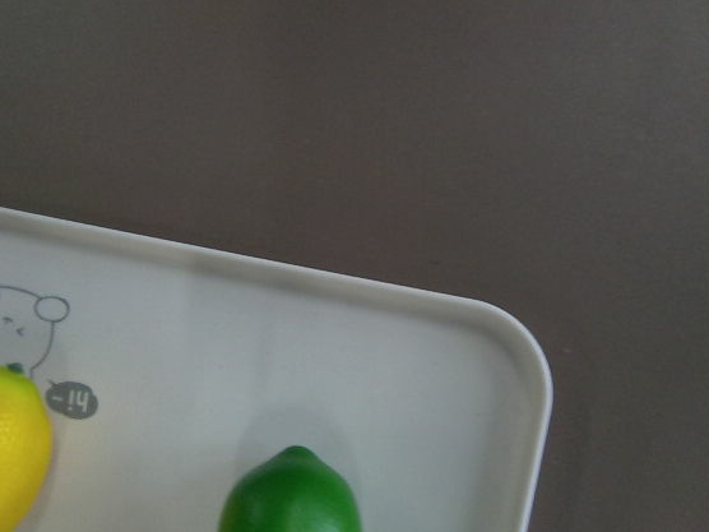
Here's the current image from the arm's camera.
The surface at (106, 180) has a depth from the camera of 0.287 m.
Between the surface at (562, 75) and the surface at (144, 106), the one lying at greater depth is the surface at (144, 106).
The picture puts the surface at (272, 227) at a depth of 0.264 m.
The real-world distance between the surface at (562, 75) and the surface at (448, 236) is approximately 0.082 m.
The camera is separated from the surface at (448, 236) by 0.246 m.
